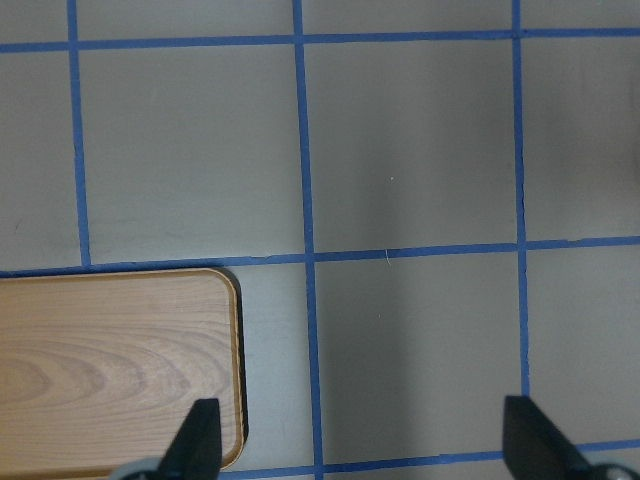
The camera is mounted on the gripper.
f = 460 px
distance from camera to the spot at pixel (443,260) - 52 centimetres
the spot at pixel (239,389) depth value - 51 centimetres
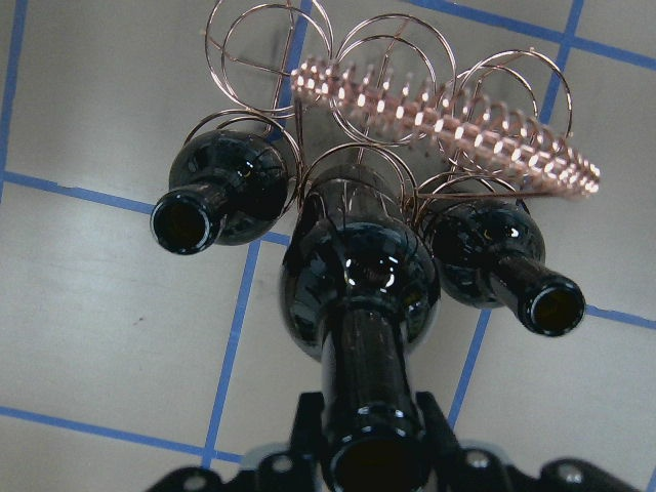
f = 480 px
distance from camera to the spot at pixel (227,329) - 47 centimetres
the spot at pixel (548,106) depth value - 43 centimetres
